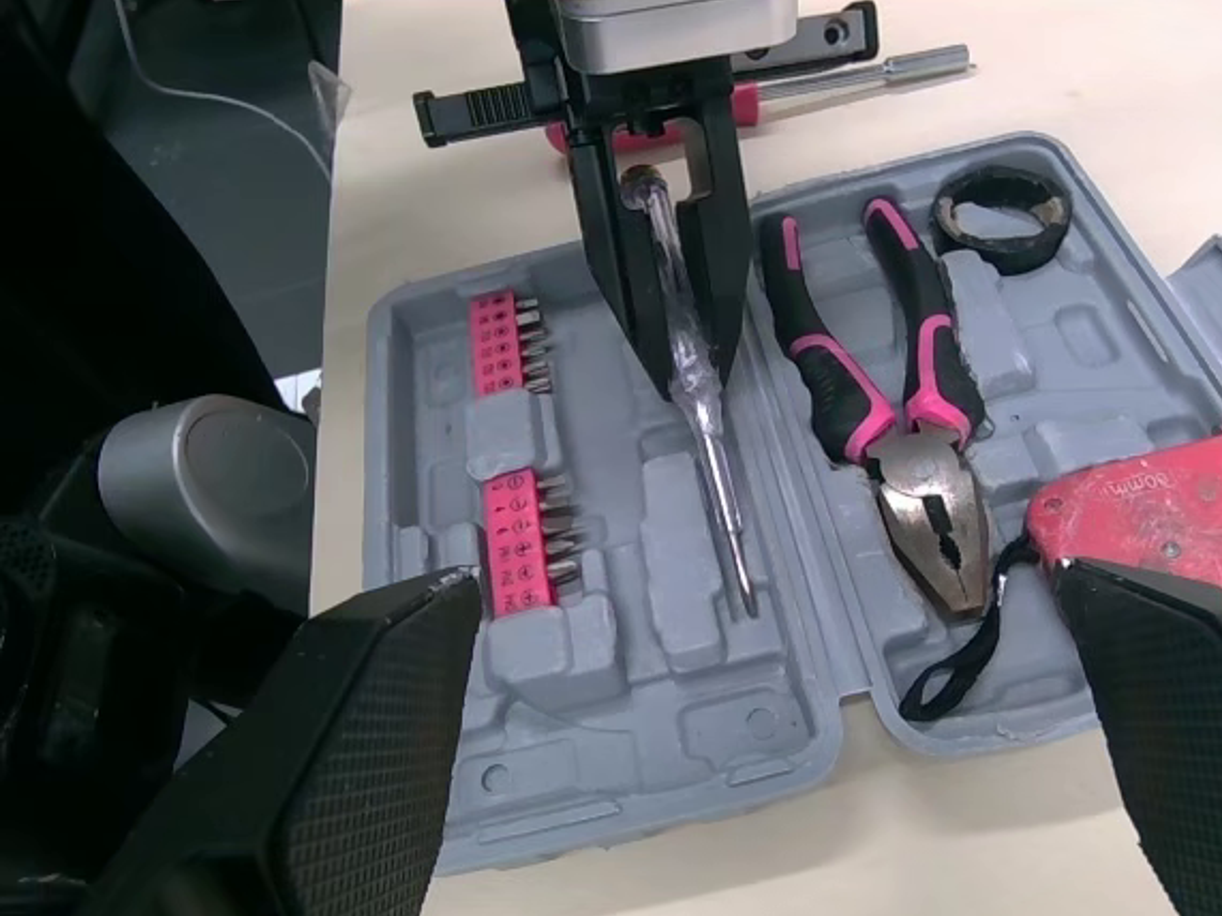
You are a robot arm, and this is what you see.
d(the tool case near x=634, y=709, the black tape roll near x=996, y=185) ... 0.213 m.
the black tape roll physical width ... 0.044 m.
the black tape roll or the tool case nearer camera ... The tool case.
